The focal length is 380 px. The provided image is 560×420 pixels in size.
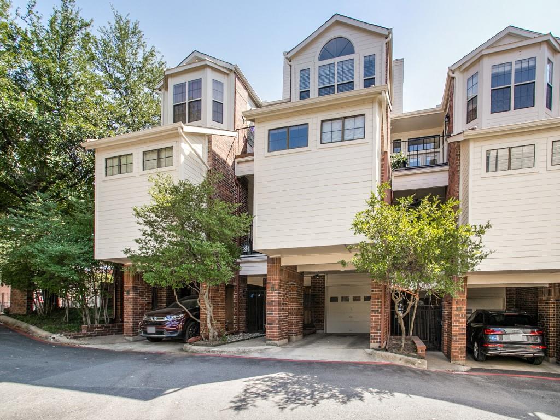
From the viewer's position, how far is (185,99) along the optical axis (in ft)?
52.0

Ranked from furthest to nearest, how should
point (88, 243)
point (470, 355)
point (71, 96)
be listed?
point (71, 96), point (88, 243), point (470, 355)

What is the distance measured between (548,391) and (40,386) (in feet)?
31.8

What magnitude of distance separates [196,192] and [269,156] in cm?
253

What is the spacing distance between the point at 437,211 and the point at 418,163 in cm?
764

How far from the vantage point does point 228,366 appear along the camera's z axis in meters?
8.86

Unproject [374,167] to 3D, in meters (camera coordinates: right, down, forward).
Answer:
(2.67, -1.21, 10.77)

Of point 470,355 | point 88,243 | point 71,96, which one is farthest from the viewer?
point 71,96

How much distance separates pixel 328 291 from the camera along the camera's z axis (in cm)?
1745

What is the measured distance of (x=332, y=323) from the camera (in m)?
17.1

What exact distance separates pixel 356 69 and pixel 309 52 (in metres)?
2.09

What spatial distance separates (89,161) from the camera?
61.0 feet

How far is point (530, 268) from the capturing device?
10000 mm

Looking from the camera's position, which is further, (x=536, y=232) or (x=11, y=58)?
(x=11, y=58)

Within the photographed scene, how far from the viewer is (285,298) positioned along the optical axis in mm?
12570

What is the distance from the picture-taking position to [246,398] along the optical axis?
643cm

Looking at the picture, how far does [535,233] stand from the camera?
9.99 meters

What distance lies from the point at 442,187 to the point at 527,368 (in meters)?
6.89

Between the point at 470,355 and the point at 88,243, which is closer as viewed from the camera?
the point at 470,355

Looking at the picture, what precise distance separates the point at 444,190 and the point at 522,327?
21.3 ft

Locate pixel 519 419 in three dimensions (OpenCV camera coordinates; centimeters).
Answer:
(359, 315, 575)

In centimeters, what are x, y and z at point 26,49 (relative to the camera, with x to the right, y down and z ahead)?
(-1156, -732, 1745)
